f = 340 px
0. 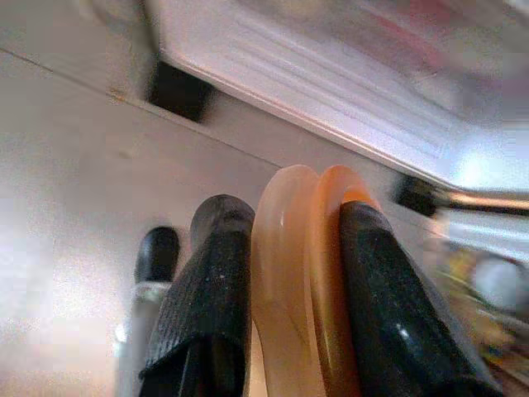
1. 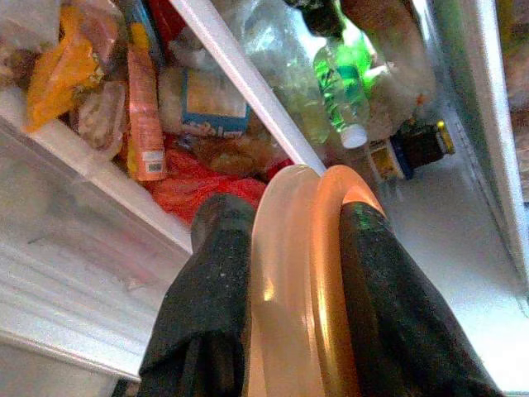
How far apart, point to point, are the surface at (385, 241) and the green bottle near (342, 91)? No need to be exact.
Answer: 16 inches.
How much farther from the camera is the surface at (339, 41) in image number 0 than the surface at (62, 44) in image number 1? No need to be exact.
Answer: 10 inches.
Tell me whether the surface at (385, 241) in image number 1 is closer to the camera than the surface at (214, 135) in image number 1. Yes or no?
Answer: Yes.
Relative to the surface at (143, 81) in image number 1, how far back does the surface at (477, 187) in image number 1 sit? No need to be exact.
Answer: 8 inches.
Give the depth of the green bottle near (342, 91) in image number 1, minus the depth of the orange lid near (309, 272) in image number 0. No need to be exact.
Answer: 15 inches.
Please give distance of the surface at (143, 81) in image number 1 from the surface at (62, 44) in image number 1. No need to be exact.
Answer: 3 inches.
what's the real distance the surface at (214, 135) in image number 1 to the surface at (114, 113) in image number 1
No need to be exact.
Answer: 4 inches.
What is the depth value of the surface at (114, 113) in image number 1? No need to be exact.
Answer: 14 inches.
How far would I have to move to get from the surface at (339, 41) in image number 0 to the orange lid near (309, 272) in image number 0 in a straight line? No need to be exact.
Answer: 21 inches.
